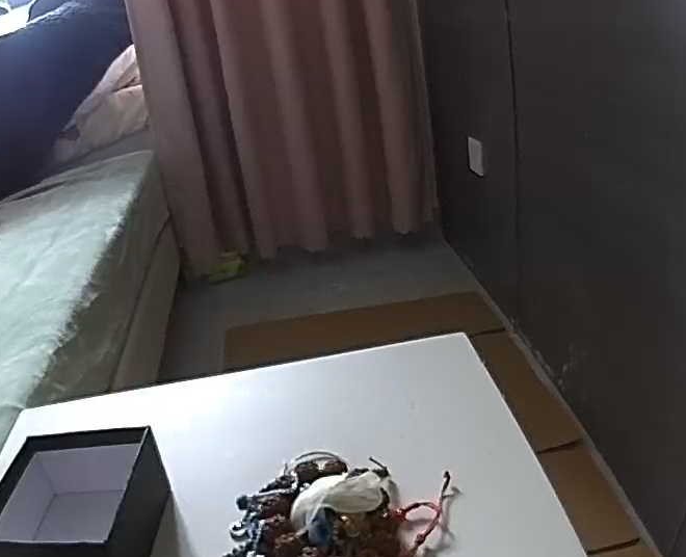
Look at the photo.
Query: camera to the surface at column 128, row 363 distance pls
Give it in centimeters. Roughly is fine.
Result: 107 centimeters
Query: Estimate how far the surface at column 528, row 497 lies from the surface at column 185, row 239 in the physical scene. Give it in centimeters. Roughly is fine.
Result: 159 centimeters
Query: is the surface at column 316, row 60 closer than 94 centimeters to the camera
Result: No
